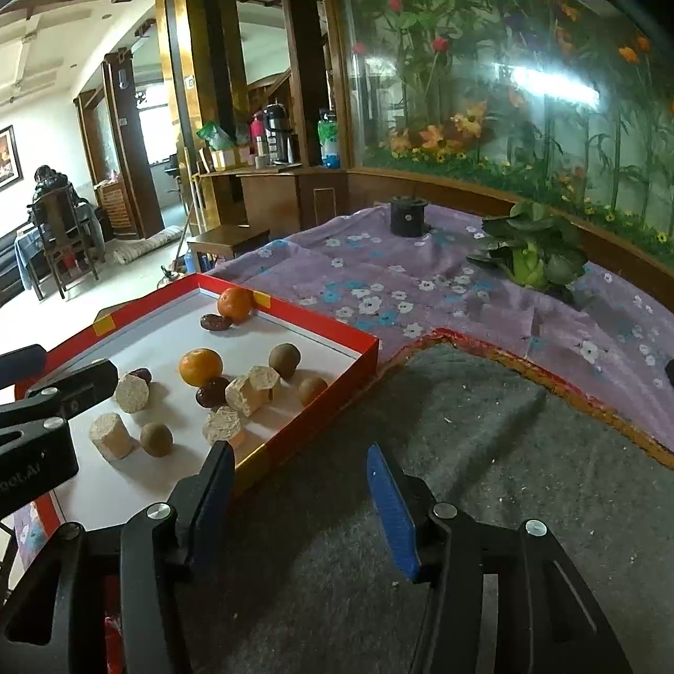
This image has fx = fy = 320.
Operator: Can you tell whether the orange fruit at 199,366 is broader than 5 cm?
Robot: No.
